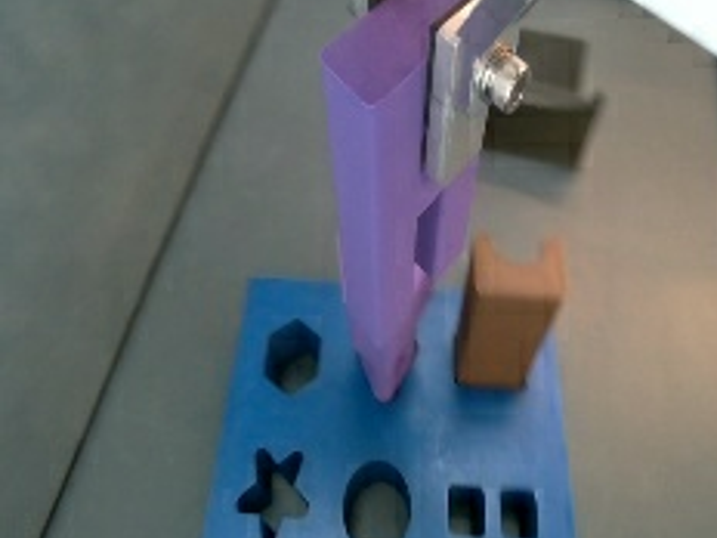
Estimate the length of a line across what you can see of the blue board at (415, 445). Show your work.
Physical span ≈ 22.6 cm
Endpoints: (220, 445), (564, 445)
Span in pixels = 564 - 220 = 344 px
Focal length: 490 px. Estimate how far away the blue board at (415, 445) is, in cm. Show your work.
Depth = focal length × physical span / span in pixels = 490 × 22.6 / 344 = 32.2 cm
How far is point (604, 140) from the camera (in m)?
0.492
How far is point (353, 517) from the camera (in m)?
0.343
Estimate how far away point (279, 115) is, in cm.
51.2
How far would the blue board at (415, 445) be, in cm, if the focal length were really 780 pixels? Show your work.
Depth = focal length × physical span / span in pixels = 780 × 22.6 / 344 = 51.2 cm
